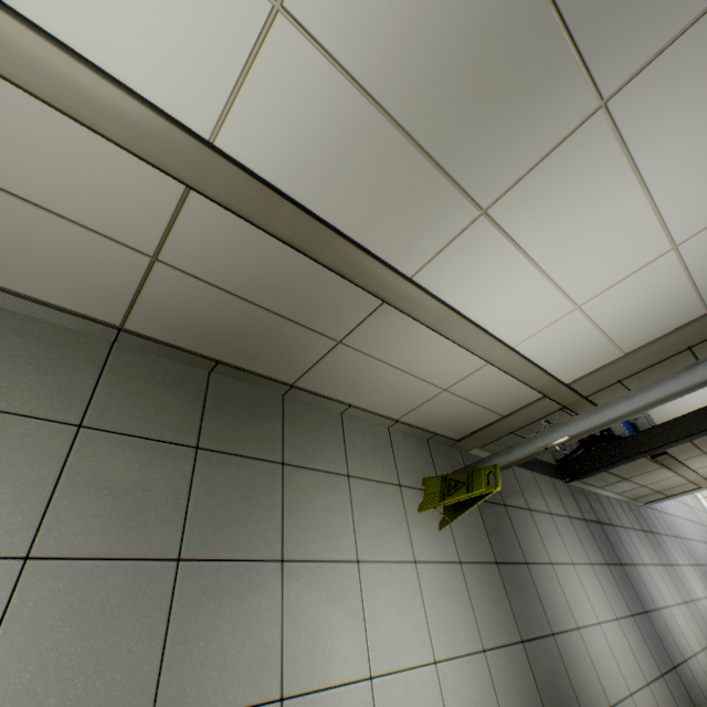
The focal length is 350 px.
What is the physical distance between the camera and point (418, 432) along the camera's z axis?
10.1 feet

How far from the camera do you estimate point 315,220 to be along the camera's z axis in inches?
55.2

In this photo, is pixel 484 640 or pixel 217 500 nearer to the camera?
pixel 217 500

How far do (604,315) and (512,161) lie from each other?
52.1 inches

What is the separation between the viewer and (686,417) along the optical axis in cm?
404

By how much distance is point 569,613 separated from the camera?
10.4ft

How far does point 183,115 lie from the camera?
1123mm

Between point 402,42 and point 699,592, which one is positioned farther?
point 699,592

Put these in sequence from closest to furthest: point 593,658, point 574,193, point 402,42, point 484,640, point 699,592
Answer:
point 402,42 < point 574,193 < point 484,640 < point 593,658 < point 699,592

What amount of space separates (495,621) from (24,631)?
2.67m

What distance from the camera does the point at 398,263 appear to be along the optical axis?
167 cm

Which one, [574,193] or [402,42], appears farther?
[574,193]

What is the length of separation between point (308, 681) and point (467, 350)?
183 centimetres

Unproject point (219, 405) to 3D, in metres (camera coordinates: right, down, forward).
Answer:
(-0.76, 0.30, 2.01)

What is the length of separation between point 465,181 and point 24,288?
75.7 inches

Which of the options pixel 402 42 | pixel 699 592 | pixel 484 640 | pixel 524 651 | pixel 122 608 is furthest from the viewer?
pixel 699 592

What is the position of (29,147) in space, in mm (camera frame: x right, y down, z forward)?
(-1045, -664, 1140)

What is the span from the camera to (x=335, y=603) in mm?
1819

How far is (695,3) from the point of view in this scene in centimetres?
106

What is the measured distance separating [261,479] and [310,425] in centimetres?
54

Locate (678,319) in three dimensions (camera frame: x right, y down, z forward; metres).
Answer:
(2.11, -0.22, 2.29)

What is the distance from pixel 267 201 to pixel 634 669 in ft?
16.7

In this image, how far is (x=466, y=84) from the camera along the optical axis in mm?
1150
